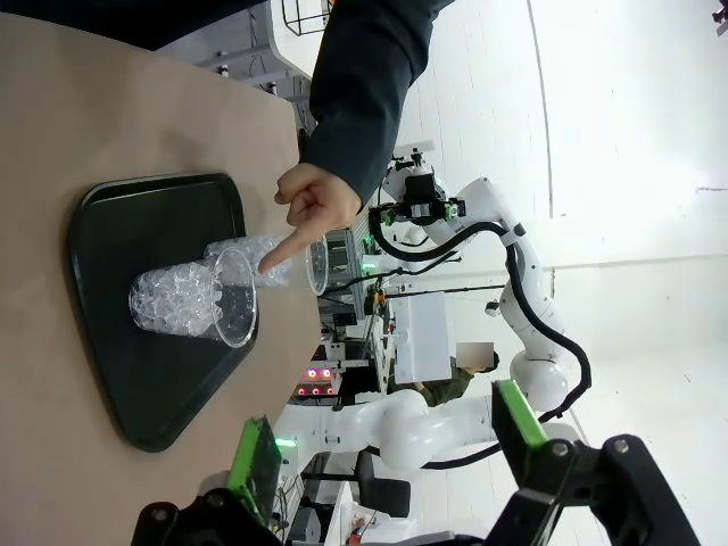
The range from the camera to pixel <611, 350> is 3.57 m.
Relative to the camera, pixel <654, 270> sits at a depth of 3.30 m.
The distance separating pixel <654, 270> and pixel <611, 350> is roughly 0.91 m.
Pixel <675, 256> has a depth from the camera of 3.25 m.
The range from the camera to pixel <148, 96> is 0.38 m.
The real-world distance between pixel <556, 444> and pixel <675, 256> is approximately 4.37 m.
